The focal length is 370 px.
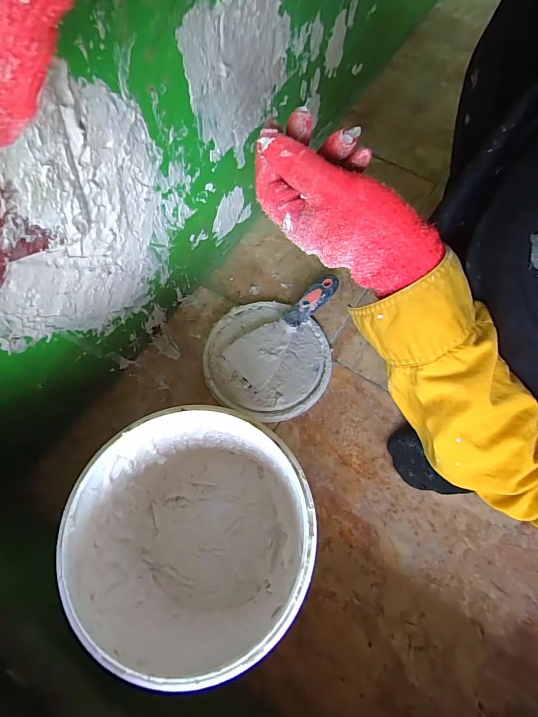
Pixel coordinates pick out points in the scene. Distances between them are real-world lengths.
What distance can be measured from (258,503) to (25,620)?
23.9cm

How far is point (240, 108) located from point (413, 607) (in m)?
0.623

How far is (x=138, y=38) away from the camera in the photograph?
311 mm

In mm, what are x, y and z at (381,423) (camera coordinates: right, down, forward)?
(150, 86, 493)

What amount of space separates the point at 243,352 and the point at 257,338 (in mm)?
29

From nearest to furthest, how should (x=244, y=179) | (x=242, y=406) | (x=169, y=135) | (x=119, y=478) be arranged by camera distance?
(x=119, y=478) < (x=169, y=135) < (x=242, y=406) < (x=244, y=179)

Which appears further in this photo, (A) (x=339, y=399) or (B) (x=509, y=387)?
(A) (x=339, y=399)

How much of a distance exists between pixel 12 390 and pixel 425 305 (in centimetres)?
40.9

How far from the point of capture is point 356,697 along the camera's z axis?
382 mm

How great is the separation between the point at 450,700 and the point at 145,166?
2.066ft

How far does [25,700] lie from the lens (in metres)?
0.233

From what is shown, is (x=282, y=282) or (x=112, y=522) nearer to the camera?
(x=112, y=522)

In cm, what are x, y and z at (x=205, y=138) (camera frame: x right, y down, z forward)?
(-7.6, -26.1, 43.9)

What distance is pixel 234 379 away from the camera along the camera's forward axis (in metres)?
0.502

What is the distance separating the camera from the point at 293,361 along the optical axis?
51.5 centimetres

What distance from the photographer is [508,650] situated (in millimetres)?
395

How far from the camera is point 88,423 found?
1.588ft

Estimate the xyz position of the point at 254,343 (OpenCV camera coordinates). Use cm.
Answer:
(-2.0, -2.0, 51.5)

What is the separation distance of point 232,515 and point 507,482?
0.295 meters

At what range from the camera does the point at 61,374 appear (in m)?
0.441

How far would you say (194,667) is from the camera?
240 mm

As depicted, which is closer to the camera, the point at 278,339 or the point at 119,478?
the point at 119,478

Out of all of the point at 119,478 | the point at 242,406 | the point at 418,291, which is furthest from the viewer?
the point at 242,406
